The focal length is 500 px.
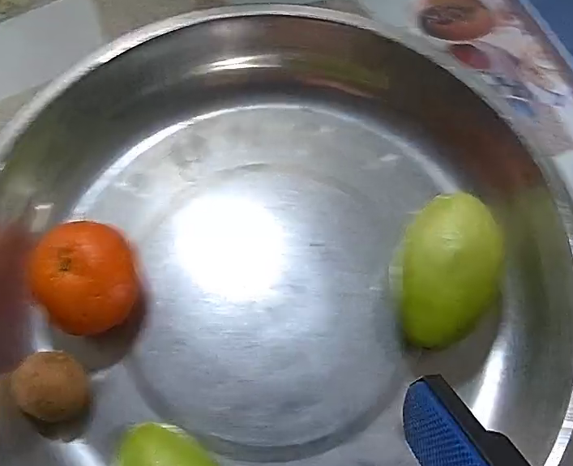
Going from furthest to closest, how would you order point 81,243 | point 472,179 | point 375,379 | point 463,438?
point 472,179, point 375,379, point 81,243, point 463,438

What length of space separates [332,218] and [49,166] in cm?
11.5

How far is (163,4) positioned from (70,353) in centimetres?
18.2

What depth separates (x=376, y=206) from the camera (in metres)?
0.20

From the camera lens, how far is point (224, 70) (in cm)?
20.4

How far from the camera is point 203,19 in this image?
191 millimetres

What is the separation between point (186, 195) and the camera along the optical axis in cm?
19.6

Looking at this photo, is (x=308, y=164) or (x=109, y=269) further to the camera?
(x=308, y=164)

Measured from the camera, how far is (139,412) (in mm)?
164

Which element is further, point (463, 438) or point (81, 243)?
point (81, 243)

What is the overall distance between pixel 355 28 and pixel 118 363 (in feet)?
0.53

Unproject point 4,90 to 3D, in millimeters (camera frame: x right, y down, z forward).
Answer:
(-139, -74, 214)

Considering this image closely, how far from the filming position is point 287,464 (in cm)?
16.0

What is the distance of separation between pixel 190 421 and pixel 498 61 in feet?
0.73

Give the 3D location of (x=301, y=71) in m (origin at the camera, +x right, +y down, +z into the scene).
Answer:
(0.008, -0.069, 0.207)

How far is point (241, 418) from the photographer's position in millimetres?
165

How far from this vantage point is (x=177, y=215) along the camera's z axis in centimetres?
19.3

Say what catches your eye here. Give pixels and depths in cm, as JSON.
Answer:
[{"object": "small brown fruit", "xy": [52, 386], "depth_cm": 14.4}, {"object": "steel bowl", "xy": [558, 328], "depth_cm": 15.9}]
